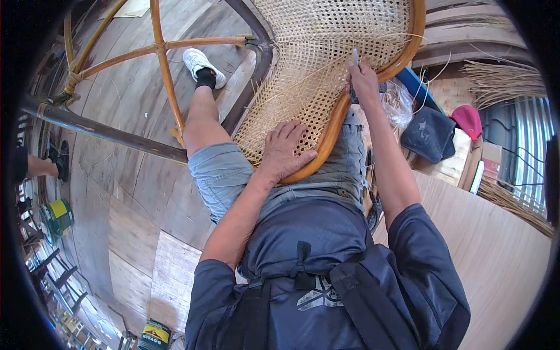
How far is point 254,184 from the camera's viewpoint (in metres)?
0.370

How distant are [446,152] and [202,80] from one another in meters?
1.007

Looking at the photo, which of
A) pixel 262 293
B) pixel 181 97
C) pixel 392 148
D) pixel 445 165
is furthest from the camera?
pixel 181 97

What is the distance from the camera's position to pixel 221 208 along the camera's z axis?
0.393m

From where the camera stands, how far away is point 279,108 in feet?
1.474

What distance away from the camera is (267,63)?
455 mm

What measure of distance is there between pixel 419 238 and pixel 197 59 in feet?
2.939

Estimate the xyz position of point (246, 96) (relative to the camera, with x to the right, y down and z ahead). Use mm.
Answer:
(-115, -252, 485)

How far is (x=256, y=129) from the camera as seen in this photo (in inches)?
18.52

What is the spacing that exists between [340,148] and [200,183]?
1.153ft

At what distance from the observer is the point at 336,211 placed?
0.311 meters

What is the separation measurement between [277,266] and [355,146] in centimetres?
33.6

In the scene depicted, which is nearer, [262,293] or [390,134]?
[262,293]

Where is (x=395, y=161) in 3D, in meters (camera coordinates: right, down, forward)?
(0.205, -0.035, 0.286)

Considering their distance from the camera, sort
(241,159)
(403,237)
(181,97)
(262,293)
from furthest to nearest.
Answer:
1. (181,97)
2. (241,159)
3. (403,237)
4. (262,293)

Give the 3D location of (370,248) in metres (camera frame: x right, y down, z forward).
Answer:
(0.124, 0.099, 0.228)

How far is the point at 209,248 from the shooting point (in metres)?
0.310

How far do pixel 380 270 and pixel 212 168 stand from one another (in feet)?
1.262

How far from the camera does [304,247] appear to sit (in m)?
0.242

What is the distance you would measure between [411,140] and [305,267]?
608mm

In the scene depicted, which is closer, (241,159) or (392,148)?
(392,148)

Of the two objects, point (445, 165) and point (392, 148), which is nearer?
point (392, 148)

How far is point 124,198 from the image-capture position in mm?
668
